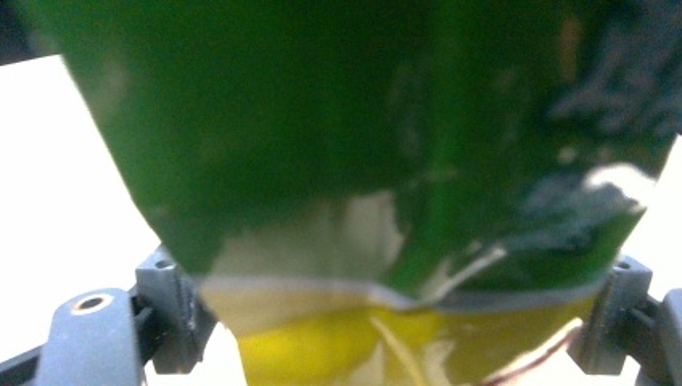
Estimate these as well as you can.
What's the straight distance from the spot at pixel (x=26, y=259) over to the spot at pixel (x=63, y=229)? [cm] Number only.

2.6

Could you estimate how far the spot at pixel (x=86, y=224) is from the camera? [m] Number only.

0.208

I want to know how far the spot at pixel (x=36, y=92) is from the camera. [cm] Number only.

40.6

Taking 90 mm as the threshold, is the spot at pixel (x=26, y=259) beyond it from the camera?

Yes

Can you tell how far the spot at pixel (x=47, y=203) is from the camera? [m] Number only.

0.225

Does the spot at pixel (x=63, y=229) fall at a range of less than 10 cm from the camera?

No

